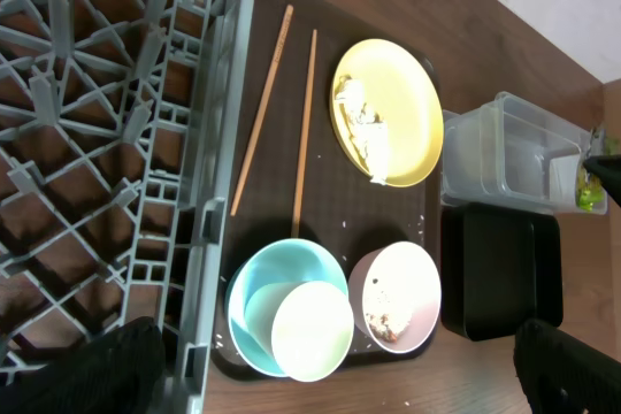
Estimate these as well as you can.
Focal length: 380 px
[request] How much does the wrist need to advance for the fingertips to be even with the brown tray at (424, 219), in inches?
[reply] The brown tray at (424, 219) is 14.8 inches ahead.
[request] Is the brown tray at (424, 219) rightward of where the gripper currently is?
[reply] yes
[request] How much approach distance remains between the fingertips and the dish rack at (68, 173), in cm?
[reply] 19.2 centimeters or so.
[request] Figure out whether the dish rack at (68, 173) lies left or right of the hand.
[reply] From what I can see, left.
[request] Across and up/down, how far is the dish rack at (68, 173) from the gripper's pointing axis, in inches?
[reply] To center the dish rack at (68, 173) on the tool axis, the gripper moves 7.9 inches left and 1.1 inches down.
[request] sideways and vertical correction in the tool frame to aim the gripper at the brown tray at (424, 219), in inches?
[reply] The gripper should go 4.7 inches right and 6.4 inches down.
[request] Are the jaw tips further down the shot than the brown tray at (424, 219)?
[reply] Yes.
